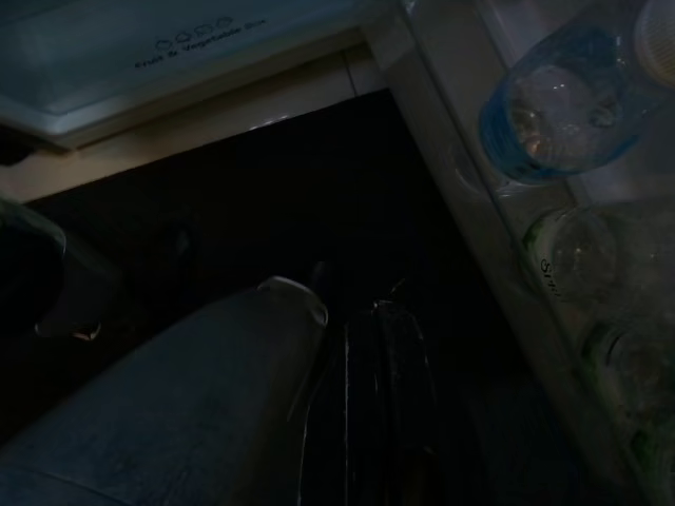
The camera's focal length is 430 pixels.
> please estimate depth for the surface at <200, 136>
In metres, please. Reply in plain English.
About 0.689 m from the camera.
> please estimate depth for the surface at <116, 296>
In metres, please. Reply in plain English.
Estimated at 0.478 m.
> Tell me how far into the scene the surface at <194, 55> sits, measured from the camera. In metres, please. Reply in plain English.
I'd estimate 0.570 m.
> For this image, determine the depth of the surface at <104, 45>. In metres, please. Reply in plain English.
Roughly 0.513 m.
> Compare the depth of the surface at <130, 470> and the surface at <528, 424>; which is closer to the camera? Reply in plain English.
the surface at <130, 470>
